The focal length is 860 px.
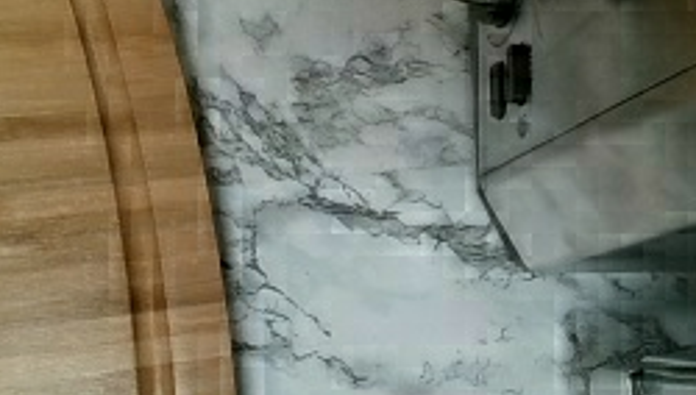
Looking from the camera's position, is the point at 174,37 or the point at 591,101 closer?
the point at 591,101

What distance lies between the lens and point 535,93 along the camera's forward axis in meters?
0.21

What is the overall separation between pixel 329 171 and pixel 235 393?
0.07m

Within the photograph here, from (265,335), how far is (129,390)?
44 mm

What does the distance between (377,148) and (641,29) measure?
12.3 cm

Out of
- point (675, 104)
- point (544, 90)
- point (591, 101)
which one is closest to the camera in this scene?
point (675, 104)

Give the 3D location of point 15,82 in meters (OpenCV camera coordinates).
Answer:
(-0.095, -0.033, 0.243)

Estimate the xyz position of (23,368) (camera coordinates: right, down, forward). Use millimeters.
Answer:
(-87, 46, 232)

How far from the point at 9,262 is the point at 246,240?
68 mm

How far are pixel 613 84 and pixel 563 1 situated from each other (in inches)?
1.35

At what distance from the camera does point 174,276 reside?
242mm

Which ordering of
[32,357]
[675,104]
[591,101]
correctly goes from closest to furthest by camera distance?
[675,104]
[591,101]
[32,357]

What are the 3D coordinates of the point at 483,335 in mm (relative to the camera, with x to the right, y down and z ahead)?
(42, 43, 272)

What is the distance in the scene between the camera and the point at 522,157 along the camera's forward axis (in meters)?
0.22

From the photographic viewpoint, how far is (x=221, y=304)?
0.797 ft

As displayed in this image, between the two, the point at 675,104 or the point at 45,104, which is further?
the point at 45,104

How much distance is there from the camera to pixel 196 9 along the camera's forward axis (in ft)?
0.90

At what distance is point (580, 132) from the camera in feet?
0.62

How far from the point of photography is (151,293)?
0.24 meters

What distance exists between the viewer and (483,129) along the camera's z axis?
0.810 feet

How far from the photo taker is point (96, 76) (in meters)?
0.25

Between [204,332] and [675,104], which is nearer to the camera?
[675,104]

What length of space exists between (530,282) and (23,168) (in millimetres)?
157
